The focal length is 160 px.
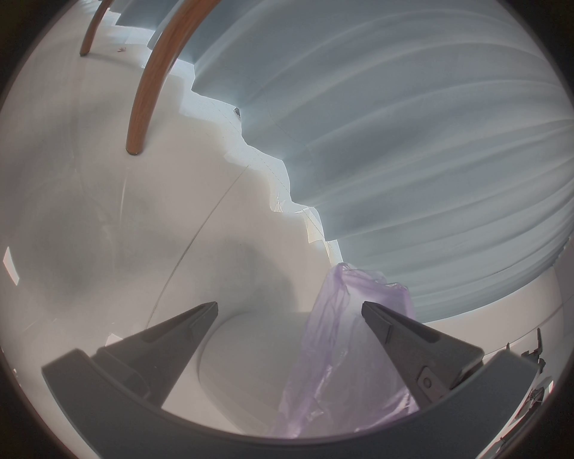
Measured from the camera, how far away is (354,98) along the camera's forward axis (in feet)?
0.786

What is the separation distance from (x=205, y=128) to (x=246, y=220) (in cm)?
23.1

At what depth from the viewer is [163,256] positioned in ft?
0.576

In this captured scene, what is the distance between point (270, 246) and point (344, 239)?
0.393 m

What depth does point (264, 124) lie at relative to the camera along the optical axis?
28.7 centimetres

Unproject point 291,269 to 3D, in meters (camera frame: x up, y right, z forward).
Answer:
(-0.104, 0.013, 0.398)

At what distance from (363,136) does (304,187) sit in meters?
0.198

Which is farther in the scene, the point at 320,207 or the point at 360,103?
the point at 320,207

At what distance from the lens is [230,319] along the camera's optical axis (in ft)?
0.737

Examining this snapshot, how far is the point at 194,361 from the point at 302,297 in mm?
313

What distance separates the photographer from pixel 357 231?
1.655 feet

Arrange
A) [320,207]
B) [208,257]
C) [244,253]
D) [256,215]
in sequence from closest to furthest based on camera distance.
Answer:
[208,257], [244,253], [256,215], [320,207]

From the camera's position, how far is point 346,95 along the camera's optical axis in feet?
0.759

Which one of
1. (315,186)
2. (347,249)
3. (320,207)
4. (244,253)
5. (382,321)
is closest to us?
(382,321)

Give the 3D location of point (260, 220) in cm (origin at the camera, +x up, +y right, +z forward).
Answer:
(2.1, -6.0, 35.1)

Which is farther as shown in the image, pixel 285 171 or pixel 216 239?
pixel 285 171

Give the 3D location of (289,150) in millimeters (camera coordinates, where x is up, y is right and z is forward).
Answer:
(211, 7, 387)

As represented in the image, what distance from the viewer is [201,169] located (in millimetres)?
259

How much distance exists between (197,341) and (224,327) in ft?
0.577

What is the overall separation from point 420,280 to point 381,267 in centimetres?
29.3

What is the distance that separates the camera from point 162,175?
0.642 feet

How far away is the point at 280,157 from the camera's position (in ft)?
1.340

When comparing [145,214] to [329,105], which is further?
[329,105]
